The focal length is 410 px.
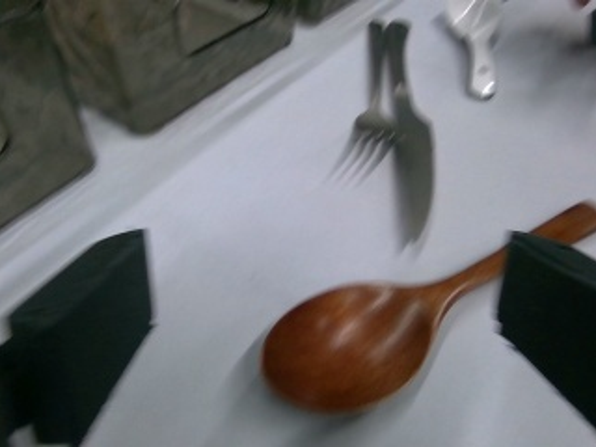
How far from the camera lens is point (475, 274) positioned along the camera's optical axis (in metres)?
0.171

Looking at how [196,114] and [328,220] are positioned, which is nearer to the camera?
[328,220]

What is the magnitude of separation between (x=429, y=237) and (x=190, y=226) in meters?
0.112

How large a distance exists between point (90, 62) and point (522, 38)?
0.338 m

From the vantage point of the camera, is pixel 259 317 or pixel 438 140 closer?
pixel 259 317

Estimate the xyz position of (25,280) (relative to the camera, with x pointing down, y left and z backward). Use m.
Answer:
(0.023, 0.109, -0.158)

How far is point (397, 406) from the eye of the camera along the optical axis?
142 millimetres

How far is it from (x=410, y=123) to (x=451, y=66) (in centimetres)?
9.8

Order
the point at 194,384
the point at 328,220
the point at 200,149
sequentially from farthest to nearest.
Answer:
the point at 200,149 > the point at 328,220 > the point at 194,384

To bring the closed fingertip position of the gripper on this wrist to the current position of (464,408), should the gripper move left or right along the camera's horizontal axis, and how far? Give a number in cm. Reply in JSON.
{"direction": "right", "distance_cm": 5.2}

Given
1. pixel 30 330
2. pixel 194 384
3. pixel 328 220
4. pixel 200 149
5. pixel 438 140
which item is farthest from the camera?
pixel 438 140

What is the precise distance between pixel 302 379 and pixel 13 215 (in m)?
0.141

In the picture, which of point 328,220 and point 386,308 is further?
point 328,220

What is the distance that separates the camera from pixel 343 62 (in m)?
0.292

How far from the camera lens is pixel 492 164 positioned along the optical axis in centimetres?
23.3

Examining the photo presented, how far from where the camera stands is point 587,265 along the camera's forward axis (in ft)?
0.234

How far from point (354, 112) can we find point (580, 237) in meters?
0.138

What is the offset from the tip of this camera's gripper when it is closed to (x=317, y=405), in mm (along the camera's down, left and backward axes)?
(49, 1, -12)

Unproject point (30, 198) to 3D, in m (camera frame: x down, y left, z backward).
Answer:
(-0.011, 0.117, -0.173)

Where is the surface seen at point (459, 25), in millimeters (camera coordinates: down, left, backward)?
(-156, -126, -318)

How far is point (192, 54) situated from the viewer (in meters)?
0.215

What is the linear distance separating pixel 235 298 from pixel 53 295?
0.100 m

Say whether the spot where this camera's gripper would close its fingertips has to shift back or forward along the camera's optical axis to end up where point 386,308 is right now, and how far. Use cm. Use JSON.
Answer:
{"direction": "forward", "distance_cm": 3.5}

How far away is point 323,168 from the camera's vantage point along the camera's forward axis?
21.7 centimetres

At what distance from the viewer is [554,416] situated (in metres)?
0.145

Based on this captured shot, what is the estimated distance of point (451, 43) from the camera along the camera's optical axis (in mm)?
326

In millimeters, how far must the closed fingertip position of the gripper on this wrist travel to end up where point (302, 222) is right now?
78
